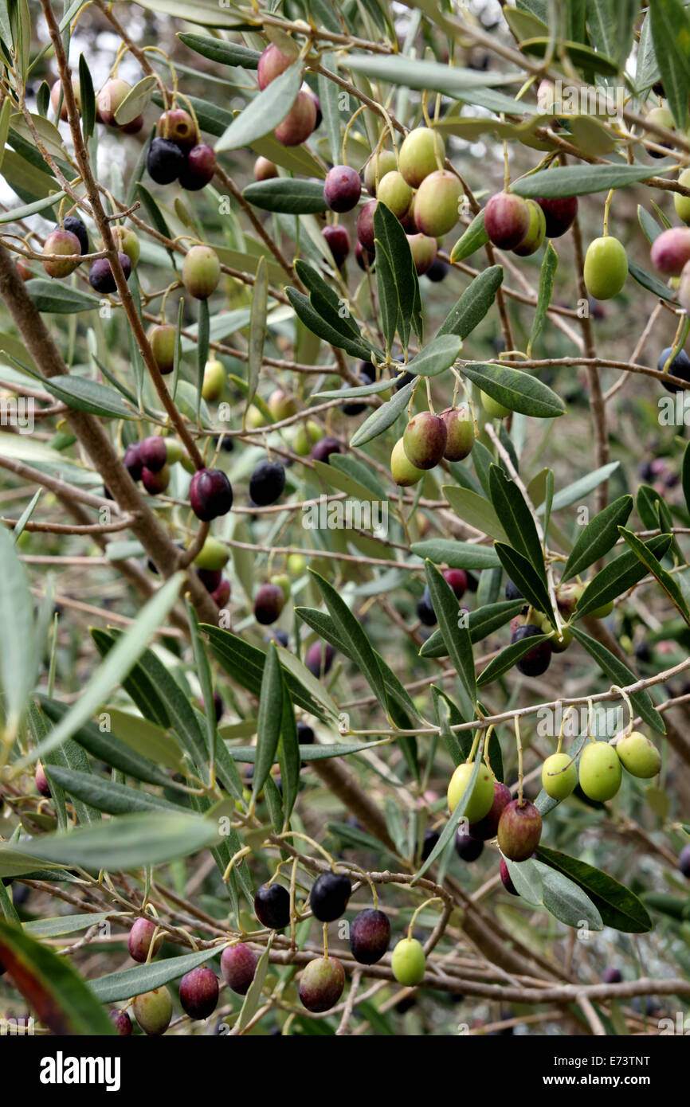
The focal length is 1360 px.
Give an estimate of the overall length of the cluster of olives at <601, 767>. Use a full sentence.
Along its longest axis, the cluster of olives at <601, 767> measures 4 cm.
Compute the depth of the unripe olive at <437, 203> in camera coordinates. Use a full sentence.
The camera depth at the unripe olive at <437, 203> is 45 cm.
